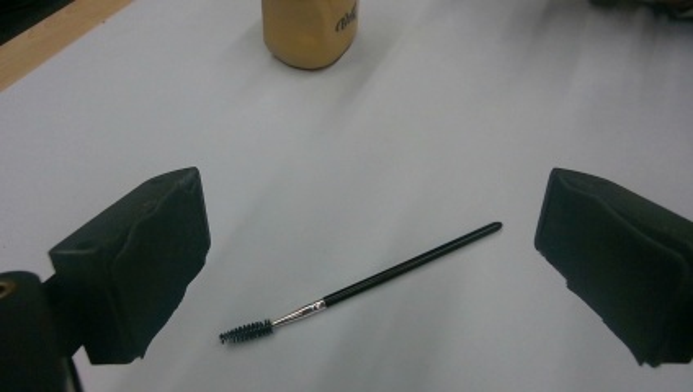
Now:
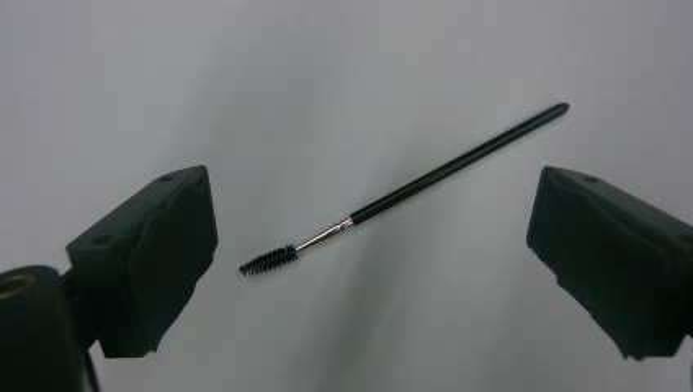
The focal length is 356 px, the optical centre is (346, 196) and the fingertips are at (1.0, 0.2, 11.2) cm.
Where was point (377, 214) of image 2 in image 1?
[349, 297]
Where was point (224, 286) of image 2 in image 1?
[202, 352]
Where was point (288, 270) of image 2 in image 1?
[264, 342]
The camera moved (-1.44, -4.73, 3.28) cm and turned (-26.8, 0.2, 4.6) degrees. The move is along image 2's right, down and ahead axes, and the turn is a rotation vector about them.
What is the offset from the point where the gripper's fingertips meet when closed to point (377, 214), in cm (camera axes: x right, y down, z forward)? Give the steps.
In image 1: (349, 297)
Lens distortion: small
Without the rotation = (349, 297) rotated by (26.8, -0.2, -4.6) degrees = (349, 127)
Disparity in y = 127 − 214 = -87 px
Pixels from centre = 127 − 196 = -69 px
Depth = (focal length × move down − pixels from centre × move ahead) / disparity = (356 × (-4.73) − (-69) × 3.28) / (-87) = (-1683.88 − (-226.32)) / (-87) = -1457.56 / (-87) = 16.8 cm
Right of the camera = (x − centre x) × depth / focal length = (377 − 346) × 16.8 / 356 = 1.5 cm
Down from the camera = (y − centre y) × depth / focal length = (214 − 196) × 16.8 / 356 = 0.8 cm
From the fingertips = (right, down, depth) − fingertips = (1.5, 0.8, 16.8) − (1.0, 0.2, 11.2) = (0.5, 0.6, 5.6) cm
Would the fingertips close on that exact spot? no
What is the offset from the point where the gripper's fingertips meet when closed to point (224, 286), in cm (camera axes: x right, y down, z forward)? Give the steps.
In image 1: (202, 352)
Lens distortion: small
Without the rotation = (202, 352) rotated by (26.8, -0.2, -4.6) degrees = (219, 187)
Disparity in y = 187 − 286 = -99 px
Pixels from centre = 187 − 196 = -9 px
Depth = (focal length × move down − pixels from centre × move ahead) / disparity = (356 × (-4.73) − (-9) × 3.28) / (-99) = (-1683.88 − (-29.52)) / (-99) = -1654.36 / (-99) = 16.7 cm
Right of the camera = (x − centre x) × depth / focal length = (224 − 346) × 16.7 / 356 = -5.7 cm
Down from the camera = (y − centre y) × depth / focal length = (286 − 196) × 16.7 / 356 = 4.2 cm
From the fingertips = (right, down, depth) − fingertips = (-5.7, 4.2, 16.7) − (1.0, 0.2, 11.2) = (-6.7, 4.0, 5.5) cm
Would the fingertips close on that exact spot? no
